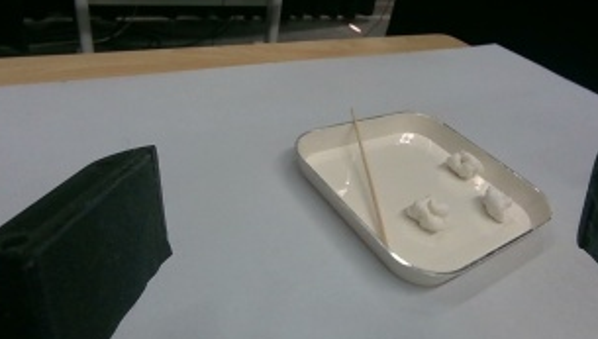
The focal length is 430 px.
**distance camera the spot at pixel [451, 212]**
About 296 mm

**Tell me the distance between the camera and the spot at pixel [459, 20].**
About 1134 mm

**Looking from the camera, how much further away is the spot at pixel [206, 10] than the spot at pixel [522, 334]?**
About 1809 mm

